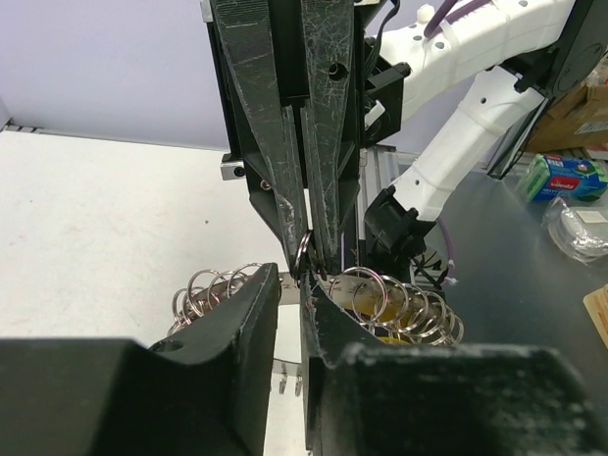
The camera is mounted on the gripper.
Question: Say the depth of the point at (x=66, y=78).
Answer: 74.5 cm

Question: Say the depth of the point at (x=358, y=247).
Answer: 66.2 cm

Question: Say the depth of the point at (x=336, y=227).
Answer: 15.2 cm

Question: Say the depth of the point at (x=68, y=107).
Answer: 79.3 cm

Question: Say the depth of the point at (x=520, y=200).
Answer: 76.8 cm

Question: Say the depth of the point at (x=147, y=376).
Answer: 3.9 cm

